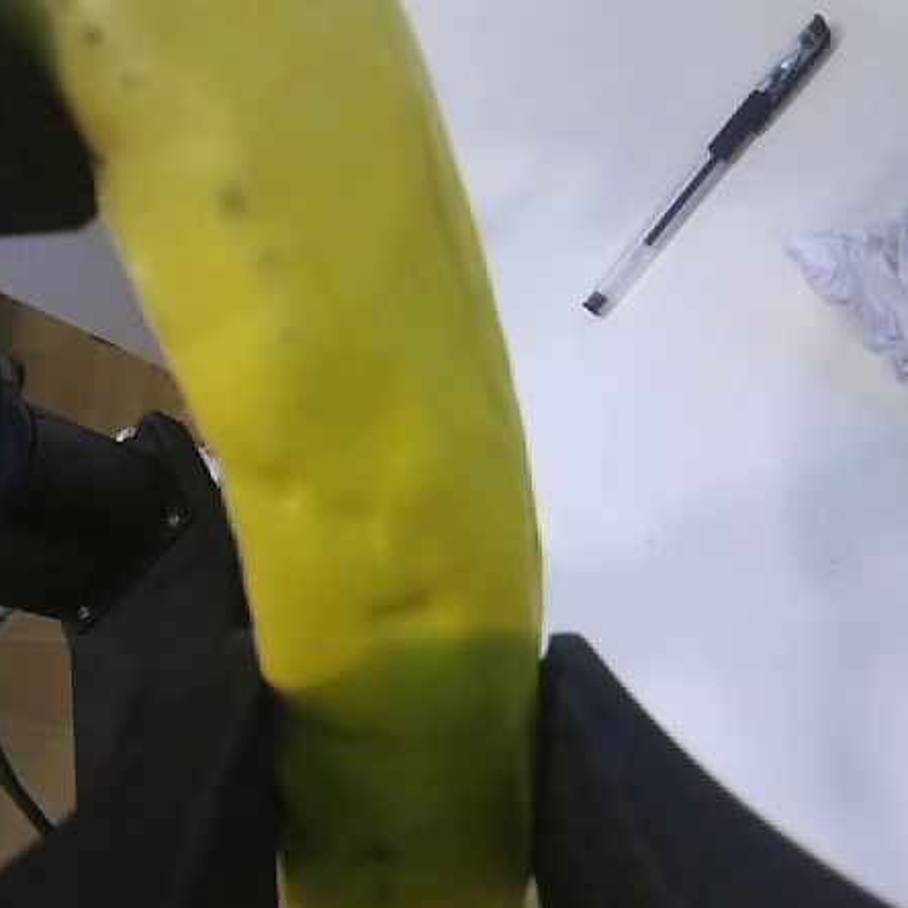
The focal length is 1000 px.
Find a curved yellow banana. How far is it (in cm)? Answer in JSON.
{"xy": [289, 209], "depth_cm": 7.8}
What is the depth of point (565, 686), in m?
0.100
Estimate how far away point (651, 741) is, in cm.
9.0
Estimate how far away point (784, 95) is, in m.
0.426
